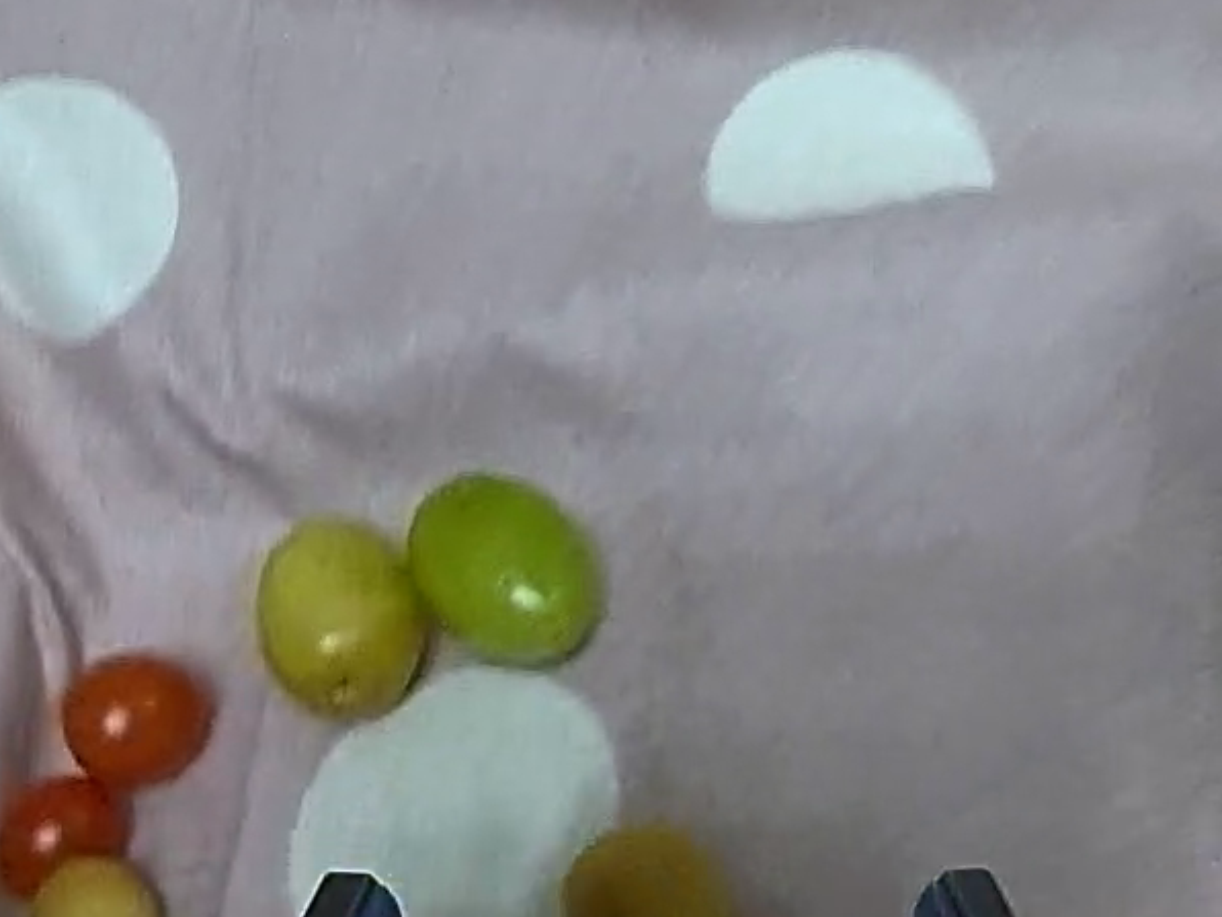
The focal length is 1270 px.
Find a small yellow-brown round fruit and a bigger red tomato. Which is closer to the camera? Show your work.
Small yellow-brown round fruit: pixel (642, 903), depth ≈ 18.6 cm
Bigger red tomato: pixel (140, 719), depth ≈ 24.6 cm
Compare the depths: 18.6 < 24.6
Answer: small yellow-brown round fruit
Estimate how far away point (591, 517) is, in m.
0.265
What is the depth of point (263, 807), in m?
0.244
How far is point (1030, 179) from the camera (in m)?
0.274
